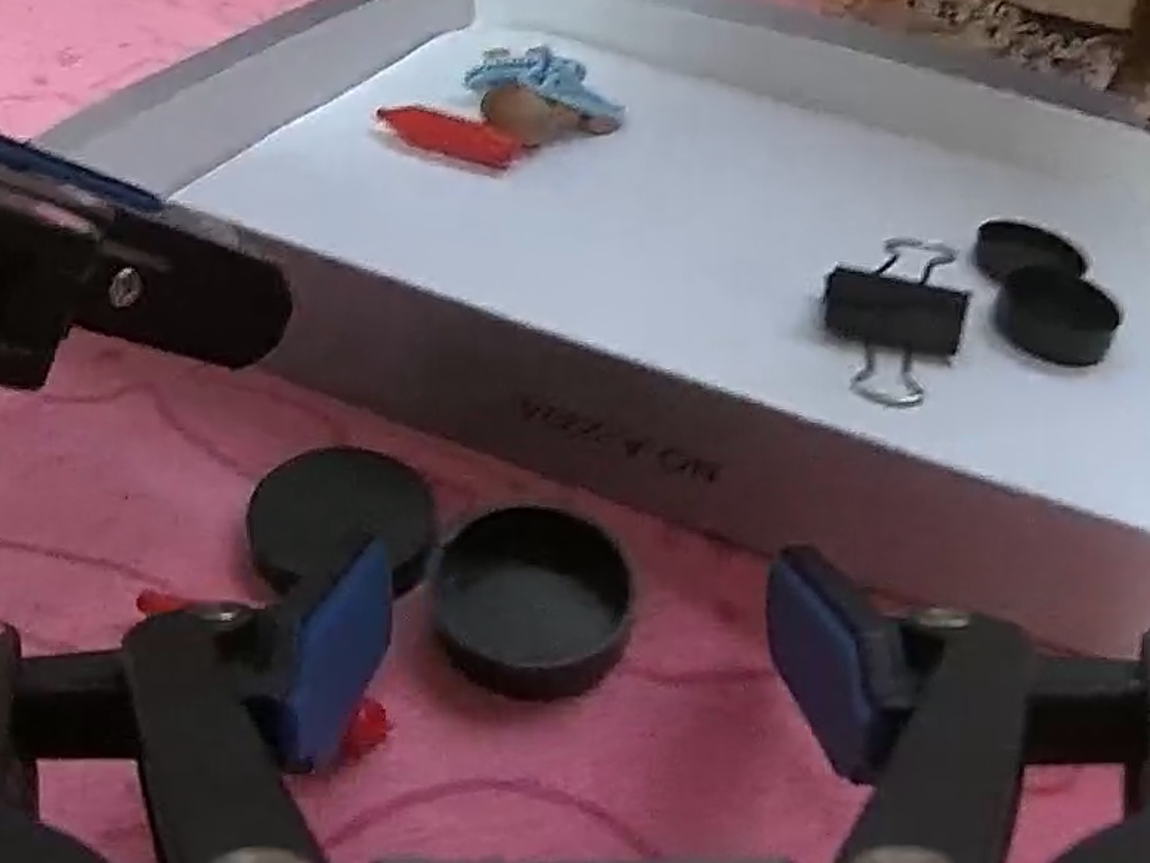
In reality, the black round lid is 3.1 cm wide.
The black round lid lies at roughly 16.3 cm from the camera.
